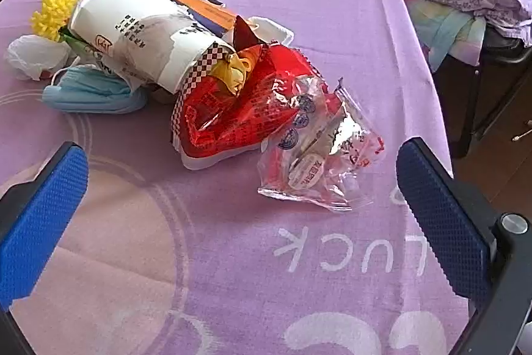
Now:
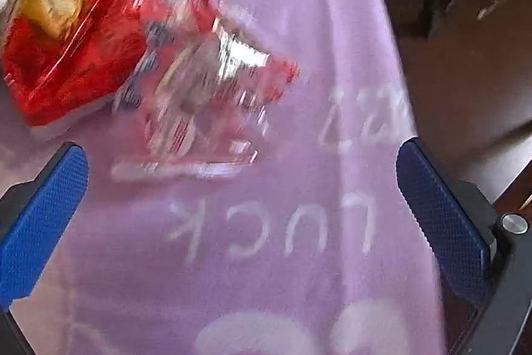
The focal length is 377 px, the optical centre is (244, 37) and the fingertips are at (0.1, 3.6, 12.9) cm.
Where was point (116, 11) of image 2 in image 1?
[269, 85]
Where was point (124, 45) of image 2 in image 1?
[273, 110]
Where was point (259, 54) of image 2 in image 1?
[364, 130]
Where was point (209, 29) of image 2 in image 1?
[337, 108]
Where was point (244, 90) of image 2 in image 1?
[353, 151]
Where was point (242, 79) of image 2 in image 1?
[353, 143]
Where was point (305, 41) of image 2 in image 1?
[385, 132]
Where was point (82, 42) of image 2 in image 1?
[241, 102]
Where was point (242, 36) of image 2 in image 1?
[353, 116]
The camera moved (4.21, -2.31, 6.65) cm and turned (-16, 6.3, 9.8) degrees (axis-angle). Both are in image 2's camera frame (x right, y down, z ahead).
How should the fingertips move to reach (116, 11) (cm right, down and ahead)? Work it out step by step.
Match in image 1: (269, 85)
Lens distortion: small
Corrected for the turn = (269, 85) rotated by (16, -6.3, -9.8) degrees = (226, -22)
Parallax in x = 226 - 116 = 110 px
Pixels from centre = 226 - 244 = -18 px
Depth = (focal length * move right - pixels from centre * move ahead) / parallax = (377 * 4.21 - (-18) * 6.65) / 110 = (1587.17 - (-119.7)) / 110 = 1706.87 / 110 = 15.5 cm
Right of the camera ~ -5.5 cm
Down from the camera ~ -1.1 cm
From the fingertips = (right, down, depth) - fingertips = (-5.5, -1.1, 15.5) - (0.1, 3.6, 12.9) = (-5.6, -4.7, 2.6) cm
Between the fingers? no
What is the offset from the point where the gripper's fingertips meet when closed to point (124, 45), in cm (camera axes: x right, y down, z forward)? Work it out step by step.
Match in image 1: (273, 110)
Lens distortion: small
Corrected for the turn = (273, 110) rotated by (16, -6.3, -9.8) degrees = (234, 2)
Parallax in x = 234 - 124 = 110 px
Pixels from centre = 234 - 244 = -10 px
Depth = (focal length * move right - pixels from centre * move ahead) / parallax = (377 * 4.21 - (-10) * 6.65) / 110 = (1587.17 - (-66.5)) / 110 = 1653.67 / 110 = 15.0 cm
Right of the camera ~ -5.0 cm
Down from the camera ~ 0.3 cm
From the fingertips = (right, down, depth) - fingertips = (-5.0, 0.3, 15.0) - (0.1, 3.6, 12.9) = (-5.1, -3.3, 2.1) cm
Between the fingers? no
